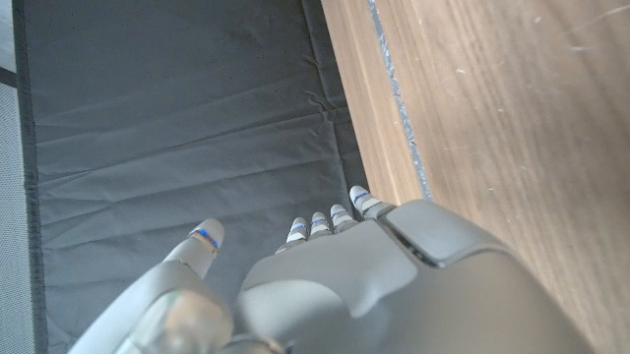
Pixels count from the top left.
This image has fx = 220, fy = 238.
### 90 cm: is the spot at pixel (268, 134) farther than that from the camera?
No

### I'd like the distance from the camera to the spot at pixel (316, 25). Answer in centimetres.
Its depth is about 56.6 cm.

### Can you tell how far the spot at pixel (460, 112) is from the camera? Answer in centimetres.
Its depth is about 17.1 cm.

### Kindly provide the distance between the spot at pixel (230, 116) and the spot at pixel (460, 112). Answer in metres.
0.501 m

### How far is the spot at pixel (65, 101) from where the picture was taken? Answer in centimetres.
About 57.0 cm from the camera.

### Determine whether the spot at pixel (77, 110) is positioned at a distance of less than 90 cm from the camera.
Yes

